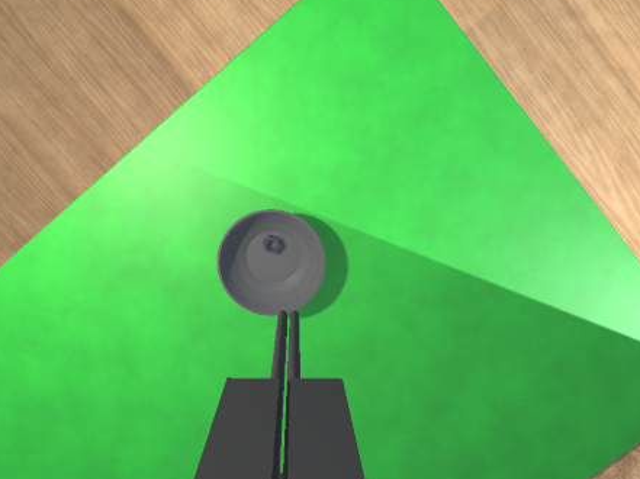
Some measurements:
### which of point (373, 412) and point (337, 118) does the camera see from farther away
Point (373, 412)

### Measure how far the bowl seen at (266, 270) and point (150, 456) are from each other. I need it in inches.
~12 in

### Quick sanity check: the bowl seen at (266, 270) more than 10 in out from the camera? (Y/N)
Y

